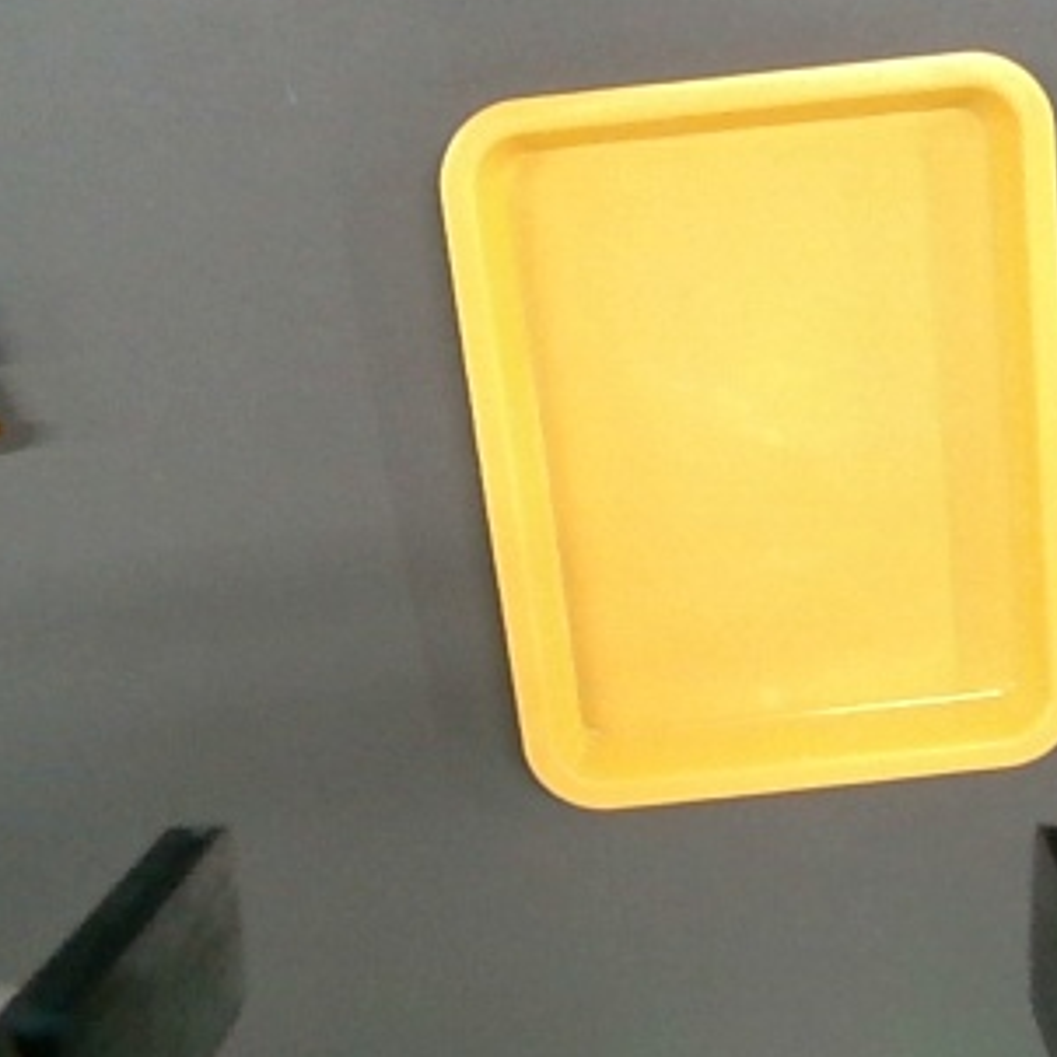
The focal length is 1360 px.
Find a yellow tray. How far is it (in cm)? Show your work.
Pixel: (771, 428)
Endpoints: (739, 79), (813, 789)
Apparent size = sqrt((813 - 739)^2 + (789 - 79)^2) = 714 px
Actual size ≈ 33.9 cm
Distance = focal length * actual size / apparent size = 1360 * 33.9 / 714 = 64.6 cm
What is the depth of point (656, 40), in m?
0.60
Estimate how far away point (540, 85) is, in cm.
60.3
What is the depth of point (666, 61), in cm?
60.1
